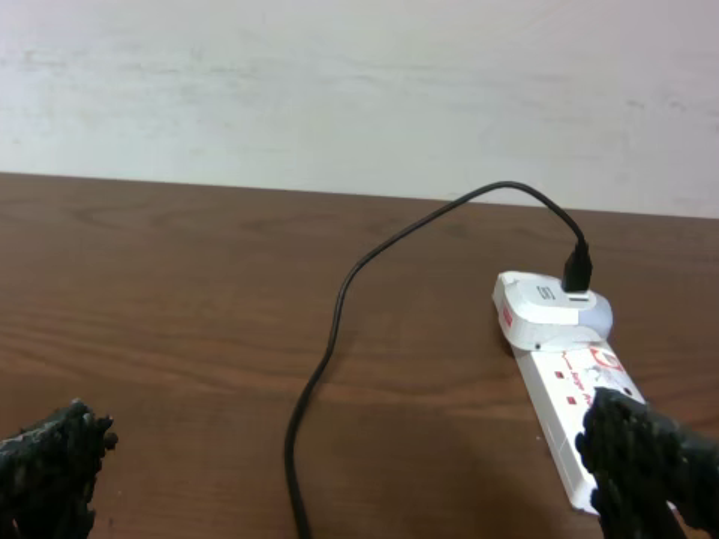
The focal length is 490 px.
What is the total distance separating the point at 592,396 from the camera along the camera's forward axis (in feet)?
0.998

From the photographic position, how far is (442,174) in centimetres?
60.6

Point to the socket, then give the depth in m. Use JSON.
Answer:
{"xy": [572, 397], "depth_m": 0.304}

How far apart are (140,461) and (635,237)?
533 millimetres

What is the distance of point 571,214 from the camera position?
59.6 cm

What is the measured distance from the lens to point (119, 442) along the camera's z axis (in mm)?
280

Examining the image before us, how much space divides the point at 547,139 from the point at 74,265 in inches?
20.81

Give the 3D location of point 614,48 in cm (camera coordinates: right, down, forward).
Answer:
(26.9, -23.4, 52.8)

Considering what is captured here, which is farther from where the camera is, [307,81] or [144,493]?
[307,81]

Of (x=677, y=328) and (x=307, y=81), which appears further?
(x=307, y=81)

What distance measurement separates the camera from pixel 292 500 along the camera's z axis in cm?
25.7

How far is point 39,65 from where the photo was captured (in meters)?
0.536

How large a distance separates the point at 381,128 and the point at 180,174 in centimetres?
25.9

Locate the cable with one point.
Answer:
[336, 324]

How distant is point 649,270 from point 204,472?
1.464ft

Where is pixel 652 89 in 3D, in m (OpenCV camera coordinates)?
(0.319, -0.198, 0.548)

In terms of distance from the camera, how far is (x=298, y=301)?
413 mm

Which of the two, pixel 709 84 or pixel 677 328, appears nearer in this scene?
pixel 677 328

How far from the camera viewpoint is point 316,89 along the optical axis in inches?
21.81
